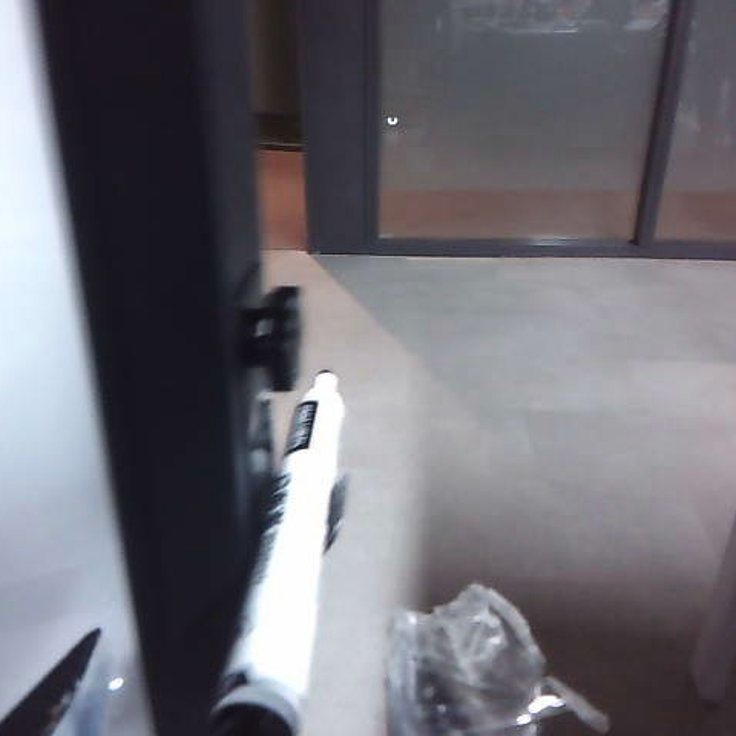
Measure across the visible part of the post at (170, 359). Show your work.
Physical size ≈ 4.9 cm
Endpoints: (94, 372), (299, 339)
Size in the image = sqrt((299 - 94)^2 + (372 - 339)^2) = 208 px
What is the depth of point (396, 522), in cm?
145.1
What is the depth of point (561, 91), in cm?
252.6
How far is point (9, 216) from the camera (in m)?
0.149
